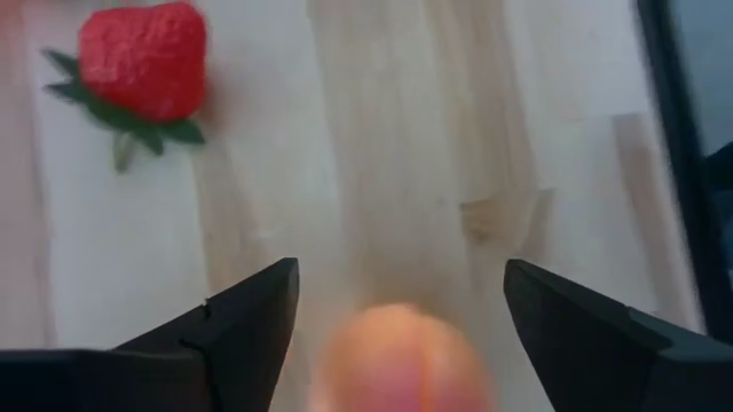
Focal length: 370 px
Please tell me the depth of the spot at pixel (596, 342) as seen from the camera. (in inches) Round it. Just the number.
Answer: 3
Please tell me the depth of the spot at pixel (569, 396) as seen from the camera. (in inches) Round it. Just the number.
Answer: 3
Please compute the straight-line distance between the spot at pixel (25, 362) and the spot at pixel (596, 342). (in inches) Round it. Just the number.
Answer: 3
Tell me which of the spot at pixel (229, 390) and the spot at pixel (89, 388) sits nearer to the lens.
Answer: spot at pixel (89, 388)
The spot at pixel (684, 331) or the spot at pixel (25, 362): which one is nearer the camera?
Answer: spot at pixel (25, 362)
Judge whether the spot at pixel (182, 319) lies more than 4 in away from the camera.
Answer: No
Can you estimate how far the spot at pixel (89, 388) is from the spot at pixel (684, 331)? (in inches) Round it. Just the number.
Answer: 3
